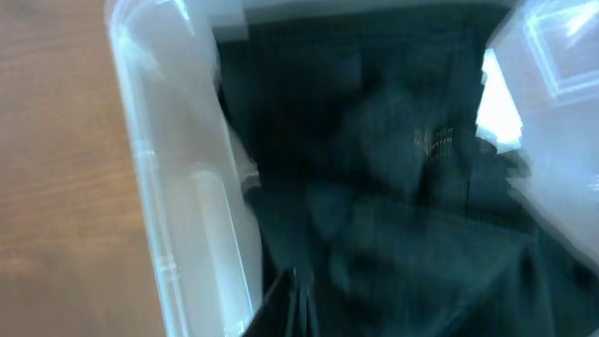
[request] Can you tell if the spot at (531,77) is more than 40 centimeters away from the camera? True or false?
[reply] False.
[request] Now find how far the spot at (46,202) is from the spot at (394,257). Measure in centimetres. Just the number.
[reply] 29.1
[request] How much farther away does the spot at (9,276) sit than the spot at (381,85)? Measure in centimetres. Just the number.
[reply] 5.7
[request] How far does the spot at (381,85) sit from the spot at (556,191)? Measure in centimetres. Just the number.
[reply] 17.5
